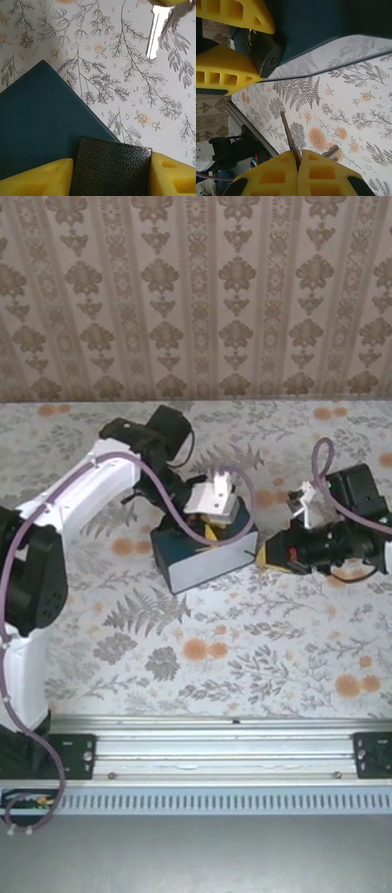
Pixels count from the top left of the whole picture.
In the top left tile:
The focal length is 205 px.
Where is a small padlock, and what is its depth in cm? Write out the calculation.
Position in the image: (110, 167)
Edges: (73, 172), (148, 182)
Apparent size = sqrt((148 - 73)^2 + (182 - 172)^2) = 76 px
True size ≈ 3.1 cm
Depth = focal length * true size / apparent size = 205 * 3.1 / 76 = 8.4 cm
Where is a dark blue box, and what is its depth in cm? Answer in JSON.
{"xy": [13, 122], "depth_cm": 10.3}
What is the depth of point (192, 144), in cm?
21.6
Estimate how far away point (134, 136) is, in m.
0.22
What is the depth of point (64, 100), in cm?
10.4
